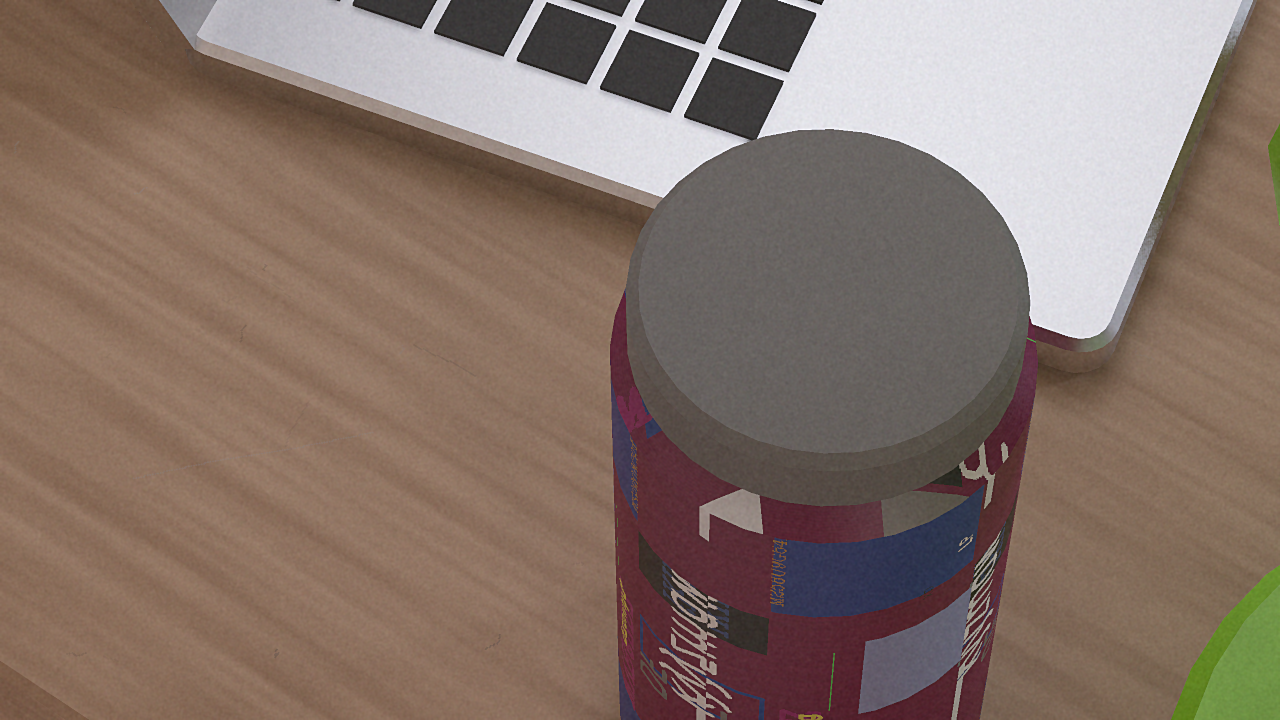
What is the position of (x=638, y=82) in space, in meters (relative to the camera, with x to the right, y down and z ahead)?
(0.000, -0.058, 0.751)

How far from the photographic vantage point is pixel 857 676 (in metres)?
0.602

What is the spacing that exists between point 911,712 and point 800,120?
0.548 ft

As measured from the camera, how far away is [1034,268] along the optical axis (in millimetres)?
728

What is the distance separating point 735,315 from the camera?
55.9 cm

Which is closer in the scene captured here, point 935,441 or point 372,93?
point 935,441

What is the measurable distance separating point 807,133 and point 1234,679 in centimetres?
14.7

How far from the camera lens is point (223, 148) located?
0.759 meters

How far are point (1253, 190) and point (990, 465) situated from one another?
0.675 feet

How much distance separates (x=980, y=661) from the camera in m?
0.636

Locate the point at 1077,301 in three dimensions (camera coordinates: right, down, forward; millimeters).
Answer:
(88, -12, 724)

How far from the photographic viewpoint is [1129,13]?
29.96 inches

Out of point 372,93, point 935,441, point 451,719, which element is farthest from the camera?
point 372,93

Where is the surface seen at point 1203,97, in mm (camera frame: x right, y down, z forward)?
(118, -55, 750)

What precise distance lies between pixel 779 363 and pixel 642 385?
2.3cm

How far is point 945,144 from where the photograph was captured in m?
0.744

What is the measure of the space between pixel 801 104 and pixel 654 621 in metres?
0.170

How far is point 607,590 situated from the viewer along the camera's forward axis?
0.704 m

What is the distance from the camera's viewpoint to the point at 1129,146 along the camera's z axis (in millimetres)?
743

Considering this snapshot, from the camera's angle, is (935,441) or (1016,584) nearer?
(935,441)

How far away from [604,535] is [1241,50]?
0.590ft

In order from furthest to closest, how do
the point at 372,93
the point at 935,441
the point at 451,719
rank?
1. the point at 372,93
2. the point at 451,719
3. the point at 935,441

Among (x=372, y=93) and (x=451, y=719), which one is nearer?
(x=451, y=719)
